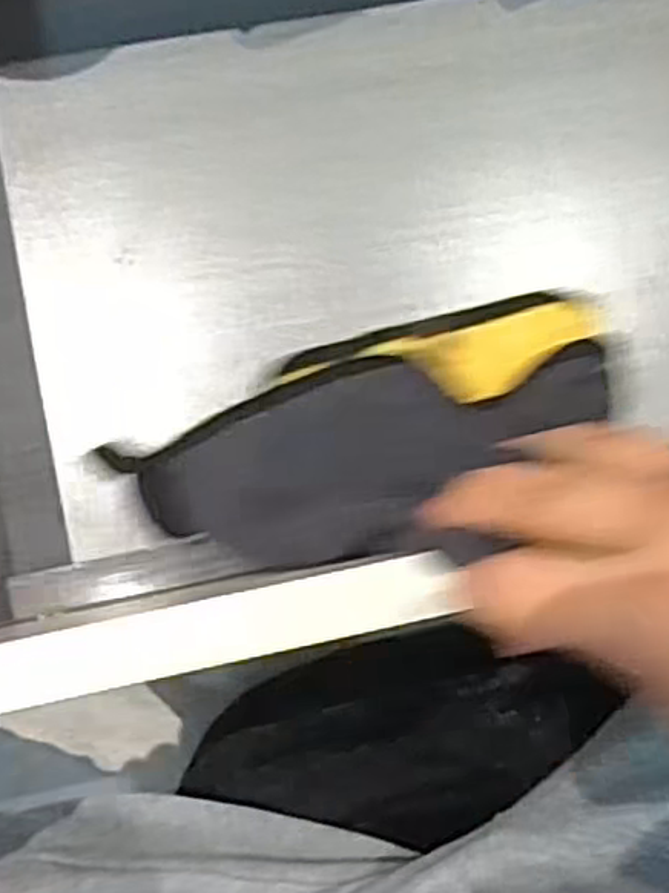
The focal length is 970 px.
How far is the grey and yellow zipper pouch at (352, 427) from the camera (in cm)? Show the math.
Edges: (89, 454), (605, 332)
Physical span ≈ 18.3 cm
Apparent span = sqrt((605 - 89)^2 + (454 - 332)^2) = 530 px
Distance = focal length * physical span / apparent span = 970 * 18.3 / 530 = 33.5 cm
